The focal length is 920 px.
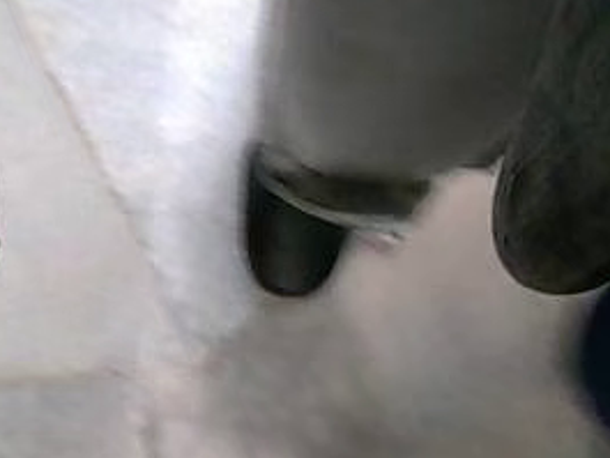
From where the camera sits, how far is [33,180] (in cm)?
58.7

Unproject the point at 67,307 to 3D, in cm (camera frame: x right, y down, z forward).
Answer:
(-15.3, 5.0, 58.1)

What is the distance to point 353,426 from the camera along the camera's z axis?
0.590 meters

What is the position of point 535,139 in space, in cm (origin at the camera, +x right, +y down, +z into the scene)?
(2.2, -0.8, 9.3)

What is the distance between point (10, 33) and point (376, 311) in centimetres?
29.6

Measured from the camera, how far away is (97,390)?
22.73 inches

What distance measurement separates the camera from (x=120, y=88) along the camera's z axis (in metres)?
0.600

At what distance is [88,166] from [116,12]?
101 mm

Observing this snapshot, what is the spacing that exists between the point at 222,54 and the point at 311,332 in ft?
0.621

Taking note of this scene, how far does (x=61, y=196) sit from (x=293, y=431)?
21.3 centimetres

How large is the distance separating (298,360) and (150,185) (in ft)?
0.484

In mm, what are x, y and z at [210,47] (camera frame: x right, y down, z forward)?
(-62, -116, 610)

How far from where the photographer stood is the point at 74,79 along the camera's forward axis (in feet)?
1.959

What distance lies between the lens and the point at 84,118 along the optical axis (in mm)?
595

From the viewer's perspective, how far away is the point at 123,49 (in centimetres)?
60.3

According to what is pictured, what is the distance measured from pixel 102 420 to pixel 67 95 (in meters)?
0.210

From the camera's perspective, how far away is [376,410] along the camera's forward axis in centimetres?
59.2

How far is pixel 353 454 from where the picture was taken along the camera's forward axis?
58.7 cm
